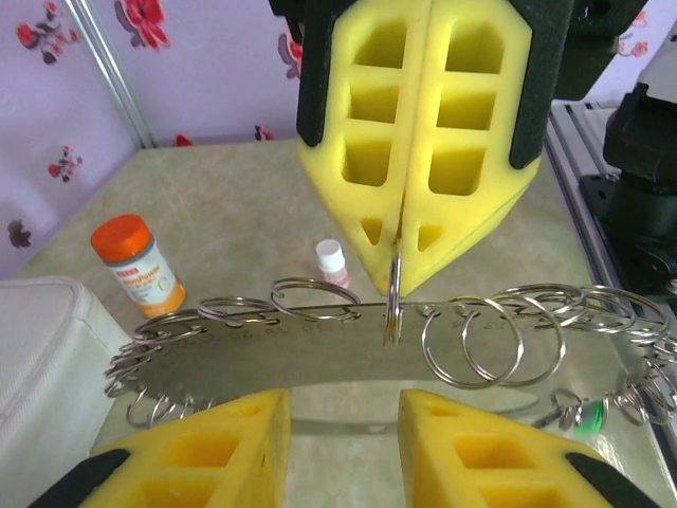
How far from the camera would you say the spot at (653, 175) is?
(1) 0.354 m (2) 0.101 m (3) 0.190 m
1
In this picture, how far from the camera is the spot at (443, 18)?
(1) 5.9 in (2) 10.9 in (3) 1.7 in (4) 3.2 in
4
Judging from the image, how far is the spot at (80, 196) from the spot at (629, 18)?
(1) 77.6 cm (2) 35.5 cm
1
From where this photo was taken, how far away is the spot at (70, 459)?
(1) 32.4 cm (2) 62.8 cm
1
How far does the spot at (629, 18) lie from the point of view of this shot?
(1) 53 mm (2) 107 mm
2
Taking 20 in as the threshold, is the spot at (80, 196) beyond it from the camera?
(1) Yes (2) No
1
